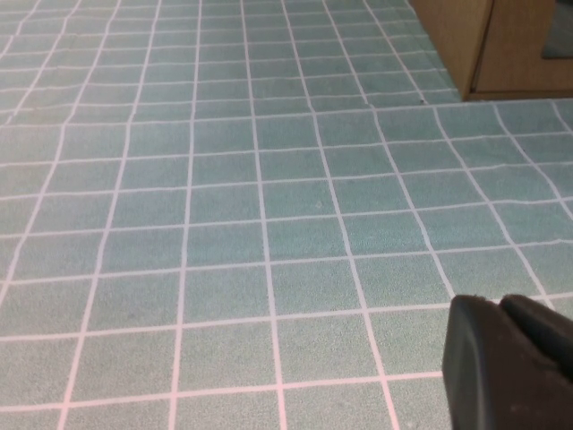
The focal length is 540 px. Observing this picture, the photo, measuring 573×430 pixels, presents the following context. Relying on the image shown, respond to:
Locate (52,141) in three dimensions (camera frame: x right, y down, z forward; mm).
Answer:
(-172, -57, 399)

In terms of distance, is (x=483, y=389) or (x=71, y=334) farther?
(x=71, y=334)

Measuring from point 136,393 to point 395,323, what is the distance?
12.4 cm

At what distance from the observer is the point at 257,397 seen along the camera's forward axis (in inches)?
9.40

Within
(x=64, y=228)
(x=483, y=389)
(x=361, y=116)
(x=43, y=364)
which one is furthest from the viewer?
(x=361, y=116)

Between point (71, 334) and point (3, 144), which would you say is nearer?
point (71, 334)

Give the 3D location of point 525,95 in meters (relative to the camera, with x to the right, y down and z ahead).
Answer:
(0.176, -0.093, 0.409)

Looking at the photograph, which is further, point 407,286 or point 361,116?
point 361,116

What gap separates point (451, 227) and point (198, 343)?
0.508 ft

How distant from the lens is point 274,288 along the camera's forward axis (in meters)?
0.284

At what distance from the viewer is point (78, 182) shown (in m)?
0.361

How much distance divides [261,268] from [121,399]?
0.096 m

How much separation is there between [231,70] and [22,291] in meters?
0.261

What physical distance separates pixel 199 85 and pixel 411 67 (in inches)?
6.97

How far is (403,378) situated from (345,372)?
0.084ft

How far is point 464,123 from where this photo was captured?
39.0 cm

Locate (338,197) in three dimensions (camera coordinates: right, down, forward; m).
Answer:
(0.031, -0.014, 0.337)

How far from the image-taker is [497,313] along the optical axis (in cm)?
10.6

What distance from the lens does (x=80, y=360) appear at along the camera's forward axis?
25.8 centimetres

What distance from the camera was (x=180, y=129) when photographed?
40.3cm

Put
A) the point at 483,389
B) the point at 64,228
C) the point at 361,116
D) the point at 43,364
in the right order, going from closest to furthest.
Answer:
the point at 483,389 < the point at 43,364 < the point at 64,228 < the point at 361,116

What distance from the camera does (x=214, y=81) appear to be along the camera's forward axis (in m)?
0.458

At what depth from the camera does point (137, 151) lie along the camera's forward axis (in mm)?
384
